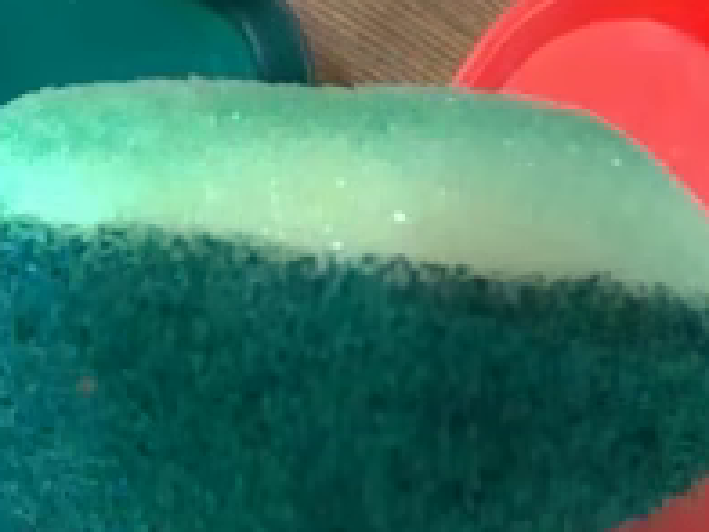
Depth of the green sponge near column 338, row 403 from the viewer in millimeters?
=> 70 millimeters
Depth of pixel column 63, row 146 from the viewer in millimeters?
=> 74 millimeters
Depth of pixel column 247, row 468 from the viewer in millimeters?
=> 71 millimeters
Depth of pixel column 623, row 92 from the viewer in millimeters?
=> 282 millimeters
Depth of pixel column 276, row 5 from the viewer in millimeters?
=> 257 millimeters
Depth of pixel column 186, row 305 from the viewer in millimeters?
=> 69 millimeters
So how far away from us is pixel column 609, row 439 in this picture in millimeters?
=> 74 millimeters
